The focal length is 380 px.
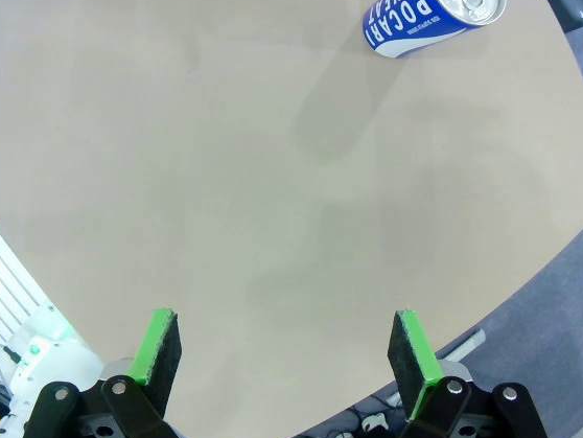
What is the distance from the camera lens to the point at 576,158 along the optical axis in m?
0.332

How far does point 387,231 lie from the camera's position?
0.331m

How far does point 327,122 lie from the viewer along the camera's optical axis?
30.3 cm

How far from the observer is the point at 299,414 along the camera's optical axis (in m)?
0.375

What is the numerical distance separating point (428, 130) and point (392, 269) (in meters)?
0.131

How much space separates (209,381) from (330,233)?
0.193m

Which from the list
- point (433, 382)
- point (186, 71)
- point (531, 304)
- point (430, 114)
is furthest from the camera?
point (531, 304)

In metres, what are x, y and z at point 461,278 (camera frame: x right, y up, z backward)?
(0.171, -0.059, -0.351)

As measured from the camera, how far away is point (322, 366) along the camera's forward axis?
360mm

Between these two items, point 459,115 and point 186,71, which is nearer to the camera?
point 186,71

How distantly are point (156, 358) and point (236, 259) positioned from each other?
224mm

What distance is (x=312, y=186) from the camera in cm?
31.5

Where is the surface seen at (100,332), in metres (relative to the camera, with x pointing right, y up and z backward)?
(-0.189, -0.112, -0.330)

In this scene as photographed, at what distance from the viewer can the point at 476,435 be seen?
0.086 metres

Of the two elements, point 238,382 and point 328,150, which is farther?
point 238,382

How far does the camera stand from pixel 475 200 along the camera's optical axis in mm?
332

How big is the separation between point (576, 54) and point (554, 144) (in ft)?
4.476

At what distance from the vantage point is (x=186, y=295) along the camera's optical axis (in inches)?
12.91

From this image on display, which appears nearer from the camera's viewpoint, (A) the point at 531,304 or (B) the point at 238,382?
(B) the point at 238,382

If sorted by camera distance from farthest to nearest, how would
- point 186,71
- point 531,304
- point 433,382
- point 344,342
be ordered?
1. point 531,304
2. point 344,342
3. point 186,71
4. point 433,382

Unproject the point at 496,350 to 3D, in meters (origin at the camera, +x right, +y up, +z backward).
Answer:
(0.911, -0.577, -1.433)

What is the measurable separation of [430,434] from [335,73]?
278 millimetres
